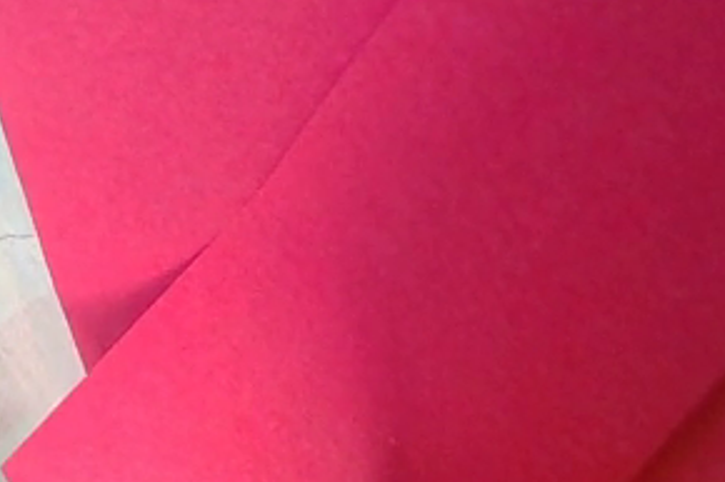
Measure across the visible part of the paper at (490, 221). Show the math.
Real span ≈ 2.9 cm
Endpoints: (336, 89), (697, 400)
Span in the image = √((697 − 336)² + (400 − 89)²) = 476 px
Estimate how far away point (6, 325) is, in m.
0.125
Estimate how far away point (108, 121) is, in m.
0.081
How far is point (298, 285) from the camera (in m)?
0.074
